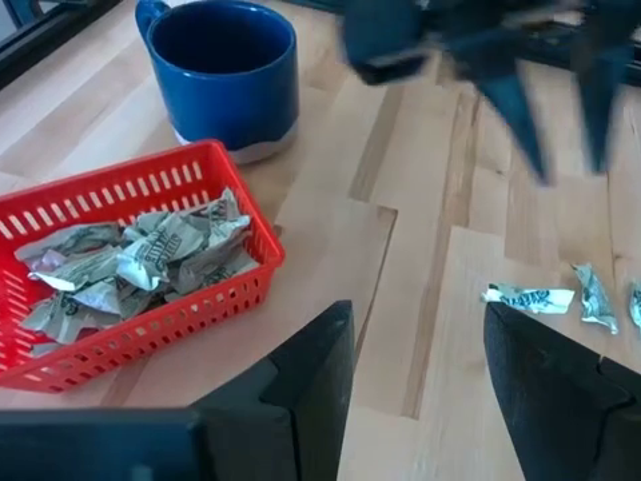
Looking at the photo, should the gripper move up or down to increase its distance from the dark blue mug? down
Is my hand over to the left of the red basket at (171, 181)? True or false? false
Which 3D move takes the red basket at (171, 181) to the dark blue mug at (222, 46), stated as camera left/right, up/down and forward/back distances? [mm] right 8, up 123, forward 70
